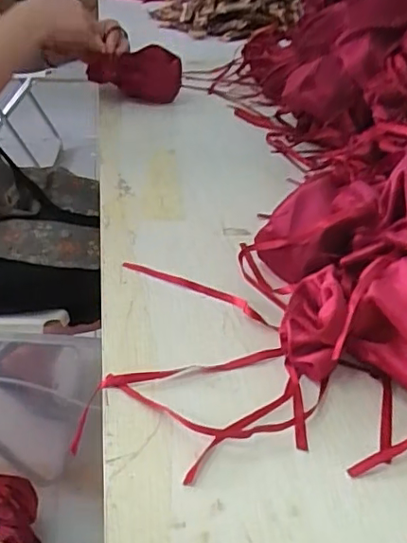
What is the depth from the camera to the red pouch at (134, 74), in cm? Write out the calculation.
Opposite edges: (86, 73), (182, 73)
Actual size parallel to the image plane ≈ 15.0 cm
Apparent size = 182 - 86 = 96 px
Focal length ≈ 580 px
Distance = focal length * actual size / apparent size = 580 * 15.0 / 96 = 90.6 cm
